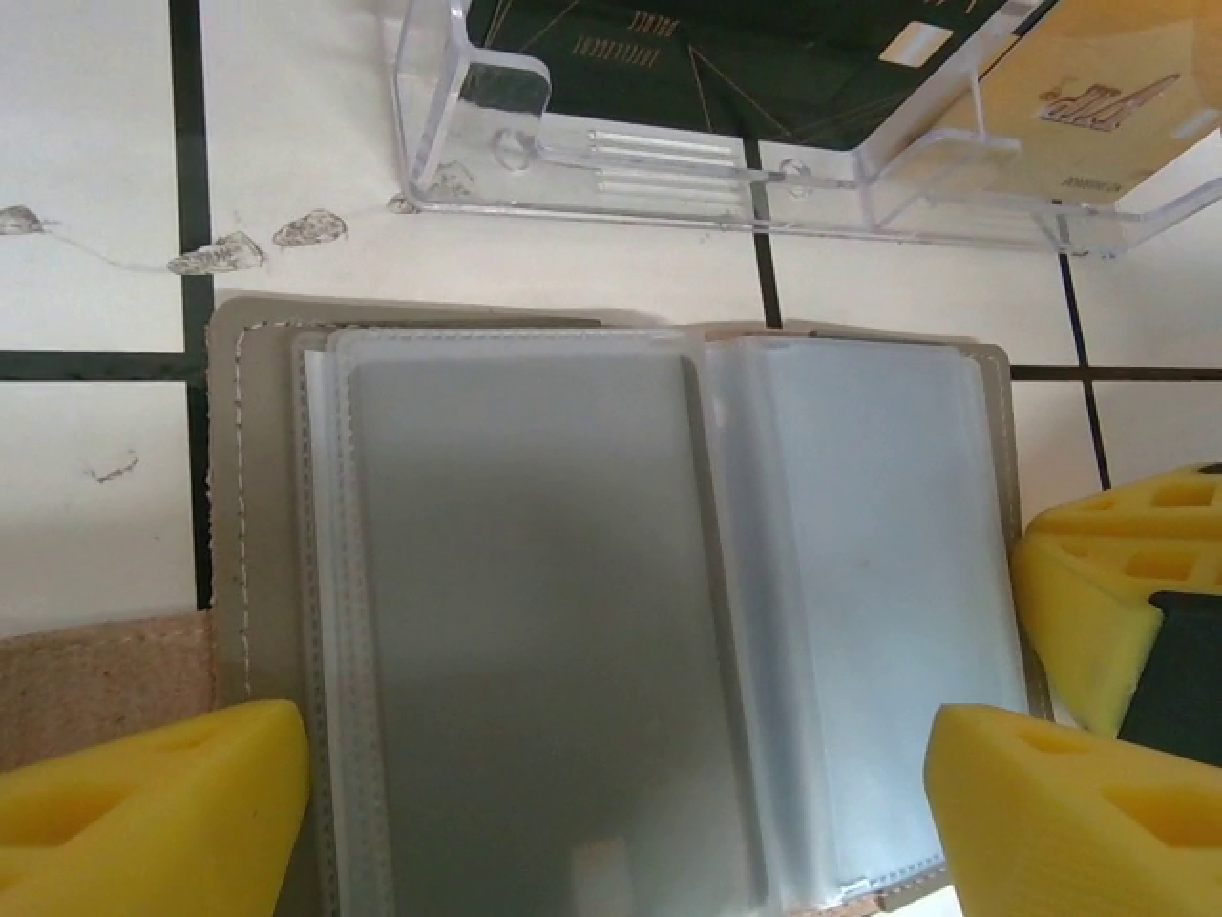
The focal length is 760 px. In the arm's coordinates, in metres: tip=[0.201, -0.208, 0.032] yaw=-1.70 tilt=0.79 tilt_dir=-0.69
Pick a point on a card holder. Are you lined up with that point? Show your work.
Card holder: at (573, 612)
Spot straight below the gripper: (565, 721)
Offset right in the image ≈ 0.001 m
Offset up in the image ≈ 0.015 m
Image right, in the arm's axes = (cos(yaw), sin(yaw)) = (cos(-1.70), sin(-1.70)) = (-0.129, -0.992)
Image up, in the arm's axes = (-sin(yaw), cos(yaw)) = (0.992, -0.129)
Move = offset right × image right + offset up × image up = 0.001 × (-0.129, -0.992) + 0.015 × (0.992, -0.129) = (0.015, -0.003) m
Target = tip + move = (0.201, -0.208) + (0.015, -0.003) = (0.216, -0.211) m
Distance to move = √(0.015² + (-0.003)²) = 0.015 m
Lined up (within 0.02 m)? 0.015 < 0.02, so yes
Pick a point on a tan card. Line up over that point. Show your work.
Tan card: at (1089, 115)
Spot straight below the gripper: (565, 721)
Offset right in the image ≈ 0.113 m
Offset up in the image ≈ 0.121 m
Image right, in the arm's axes = (cos(yaw), sin(yaw)) = (cos(-1.70), sin(-1.70)) = (-0.129, -0.992)
Image up, in the arm's axes = (-sin(yaw), cos(yaw)) = (0.992, -0.129)
Move = offset right × image right + offset up × image up = 0.113 × (-0.129, -0.992) + 0.121 × (0.992, -0.129) = (0.105, -0.128) m
Target = tip + move = (0.201, -0.208) + (0.105, -0.128) = (0.306, -0.336) m
Distance to move = √(0.105² + (-0.128)²) = 0.166 m
Lined up before moving (within 0.02 m)? 0.166 ≥ 0.02, so no
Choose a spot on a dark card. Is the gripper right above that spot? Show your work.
Dark card: at (764, 48)
Spot straight below the gripper: (565, 721)
Offset right in the image ≈ 0.027 m
Offset up in the image ≈ 0.107 m
Image right, in the arm's axes = (cos(yaw), sin(yaw)) = (cos(-1.70), sin(-1.70)) = (-0.129, -0.992)
Image up, in the arm's axes = (-sin(yaw), cos(yaw)) = (0.992, -0.129)
Move = offset right × image right + offset up × image up = 0.027 × (-0.129, -0.992) + 0.107 × (0.992, -0.129) = (0.103, -0.041) m
Target = tip + move = (0.201, -0.208) + (0.103, -0.041) = (0.304, -0.249) m
Distance to move = √(0.103² + (-0.041)²) = 0.111 m
Lined up (within 0.02 m)? 0.111 ≥ 0.02, so no
